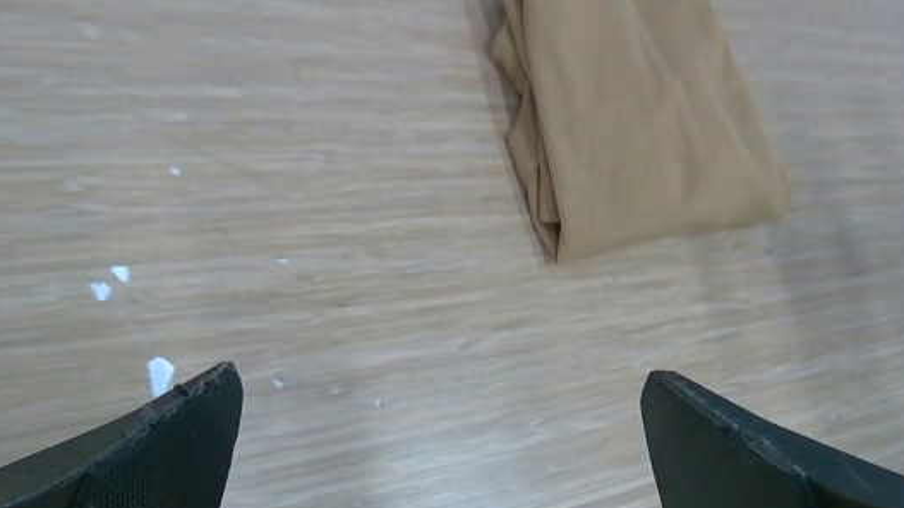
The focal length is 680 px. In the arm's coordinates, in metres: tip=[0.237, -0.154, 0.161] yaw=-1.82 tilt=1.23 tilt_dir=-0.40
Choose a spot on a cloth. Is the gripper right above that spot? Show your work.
Cloth: pixel (638, 141)
Where the gripper would land: (306, 452)
Error right in the image: about 0.161 m
Error up in the image: about 0.170 m
Image right, in the arm's axes = (cos(yaw), sin(yaw)) = (cos(-1.82), sin(-1.82)) = (-0.247, -0.969)
Image up, in the arm's axes = (-sin(yaw), cos(yaw)) = (0.969, -0.247)
Move = error right * image right + error up * image up = 0.161 * (-0.247, -0.969) + 0.170 * (0.969, -0.247) = (0.125, -0.198) m
Target = tip + move = (0.237, -0.154) + (0.125, -0.198) = (0.362, -0.352) m
Distance to move = sqrt(0.125^2 + (-0.198)^2) = 0.234 m
Lined up (within 0.02 m)? 0.234 >= 0.02, so no
